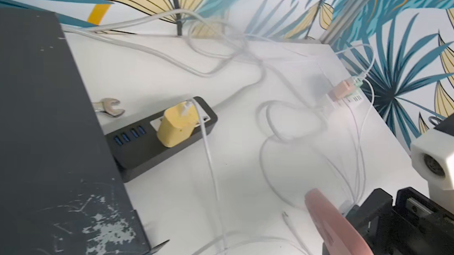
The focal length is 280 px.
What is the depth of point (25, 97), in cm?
26.6
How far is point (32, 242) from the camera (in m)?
0.221
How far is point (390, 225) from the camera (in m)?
0.271
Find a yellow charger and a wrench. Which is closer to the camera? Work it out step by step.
Yellow charger: at (174, 126), depth ≈ 32.2 cm
Wrench: at (108, 106), depth ≈ 36.3 cm
Depths: 32.2 < 36.3
Closer: yellow charger
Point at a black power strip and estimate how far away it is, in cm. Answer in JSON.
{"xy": [146, 152], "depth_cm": 33.3}
